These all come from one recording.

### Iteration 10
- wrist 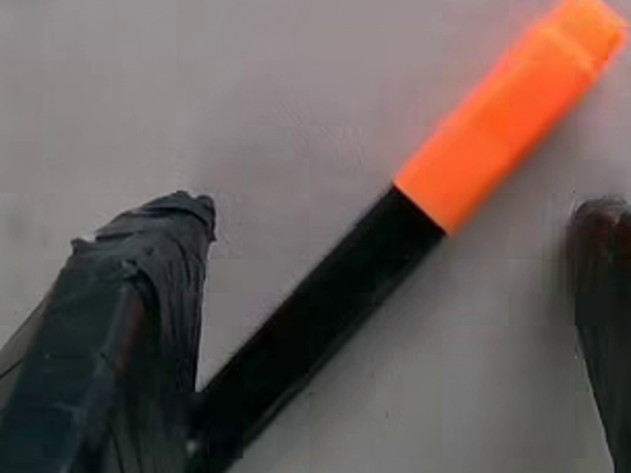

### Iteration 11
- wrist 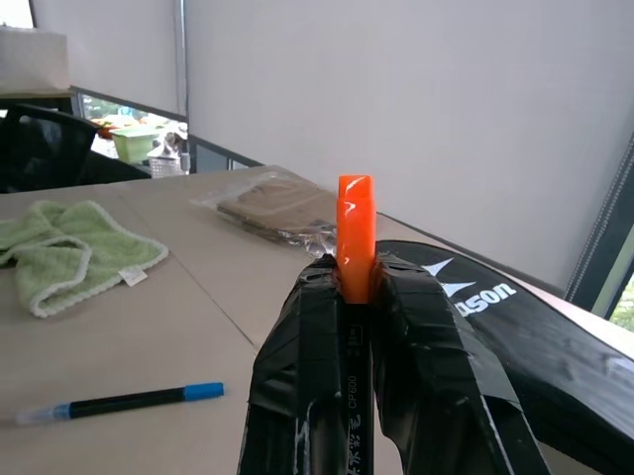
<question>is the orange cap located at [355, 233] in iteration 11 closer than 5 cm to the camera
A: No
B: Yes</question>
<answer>A: No</answer>
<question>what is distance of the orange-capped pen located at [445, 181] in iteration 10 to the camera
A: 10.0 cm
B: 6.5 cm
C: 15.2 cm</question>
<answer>A: 10.0 cm</answer>
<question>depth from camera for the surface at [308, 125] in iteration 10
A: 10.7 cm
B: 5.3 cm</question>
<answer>A: 10.7 cm</answer>
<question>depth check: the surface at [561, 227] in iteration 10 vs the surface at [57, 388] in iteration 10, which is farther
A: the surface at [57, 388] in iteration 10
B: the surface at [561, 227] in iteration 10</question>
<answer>B: the surface at [561, 227] in iteration 10</answer>
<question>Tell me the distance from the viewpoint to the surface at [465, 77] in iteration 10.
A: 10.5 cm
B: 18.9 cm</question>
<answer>A: 10.5 cm</answer>
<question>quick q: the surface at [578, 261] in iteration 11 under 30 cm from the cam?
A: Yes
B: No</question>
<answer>B: No</answer>
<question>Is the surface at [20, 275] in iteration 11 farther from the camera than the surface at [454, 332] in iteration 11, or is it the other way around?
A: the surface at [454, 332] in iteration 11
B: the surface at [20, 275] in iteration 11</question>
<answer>B: the surface at [20, 275] in iteration 11</answer>
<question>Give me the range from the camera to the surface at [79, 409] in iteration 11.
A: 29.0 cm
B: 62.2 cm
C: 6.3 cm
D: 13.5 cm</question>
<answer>A: 29.0 cm</answer>
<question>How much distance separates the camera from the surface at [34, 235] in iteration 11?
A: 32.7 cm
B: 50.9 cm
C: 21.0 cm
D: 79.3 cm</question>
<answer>B: 50.9 cm</answer>
